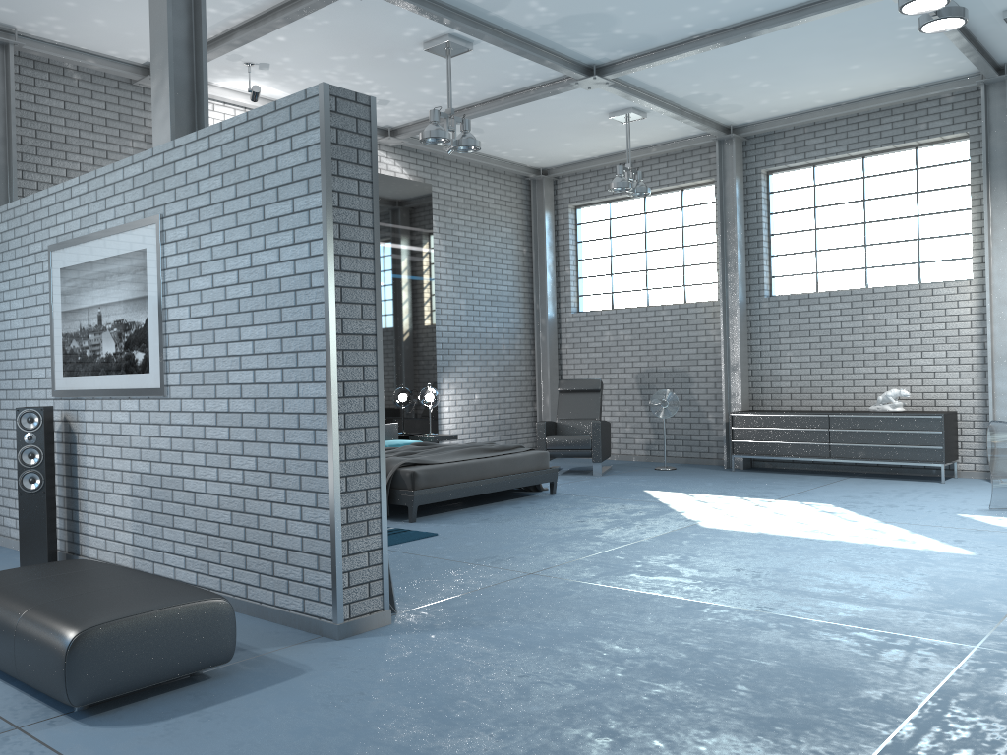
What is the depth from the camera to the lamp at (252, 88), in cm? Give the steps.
Opposite edges: (250, 62), (255, 102)
Actual size across the line of sight ≈ 35.9 cm
Size in the image = √((255 - 250)² + (102 - 62)²) = 40 px
Focal length ≈ 870 px
Distance from the camera = focal length × actual size / size in the image = 870 × 35.9 / 40 = 780.8 cm
